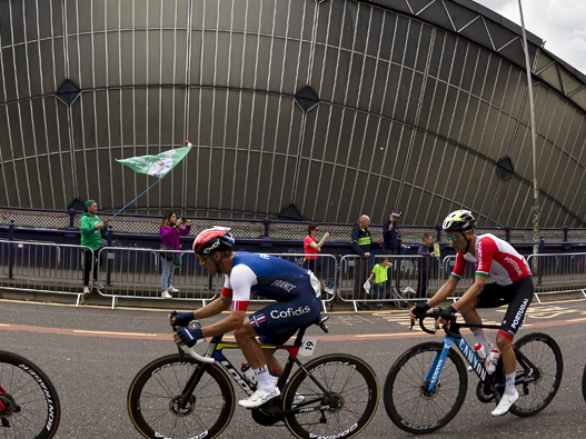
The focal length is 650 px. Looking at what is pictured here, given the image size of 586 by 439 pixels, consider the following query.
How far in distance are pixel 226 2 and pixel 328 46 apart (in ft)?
15.3

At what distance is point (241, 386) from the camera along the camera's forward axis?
5276 mm

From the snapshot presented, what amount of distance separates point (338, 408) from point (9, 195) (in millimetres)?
23393

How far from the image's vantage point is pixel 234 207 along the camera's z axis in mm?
26363

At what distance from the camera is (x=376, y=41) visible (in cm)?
2763

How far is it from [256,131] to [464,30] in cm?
1028

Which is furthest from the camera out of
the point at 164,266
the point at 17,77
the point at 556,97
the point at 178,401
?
the point at 556,97

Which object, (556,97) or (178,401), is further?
(556,97)

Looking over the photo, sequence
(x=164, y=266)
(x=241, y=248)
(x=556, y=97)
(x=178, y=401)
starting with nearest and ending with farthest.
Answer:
(x=178, y=401) < (x=164, y=266) < (x=241, y=248) < (x=556, y=97)

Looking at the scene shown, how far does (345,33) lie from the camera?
27.3 meters

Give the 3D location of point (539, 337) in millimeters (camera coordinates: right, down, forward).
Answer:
(2327, 1109, 6621)

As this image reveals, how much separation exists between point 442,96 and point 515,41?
461 centimetres

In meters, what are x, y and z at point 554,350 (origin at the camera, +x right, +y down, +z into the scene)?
(2.50, 1.26, 6.75)

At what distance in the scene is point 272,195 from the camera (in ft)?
87.5

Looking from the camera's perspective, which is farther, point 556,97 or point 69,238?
point 556,97

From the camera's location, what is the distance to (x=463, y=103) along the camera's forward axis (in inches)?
1129

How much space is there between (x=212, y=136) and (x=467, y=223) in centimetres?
2078

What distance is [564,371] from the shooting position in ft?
27.1

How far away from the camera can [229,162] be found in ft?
86.2

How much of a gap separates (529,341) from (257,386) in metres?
2.91

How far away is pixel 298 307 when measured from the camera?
5110mm

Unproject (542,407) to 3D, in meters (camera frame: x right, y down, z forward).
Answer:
(2.32, 1.76, 6.60)

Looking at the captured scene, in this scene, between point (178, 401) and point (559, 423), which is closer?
point (178, 401)
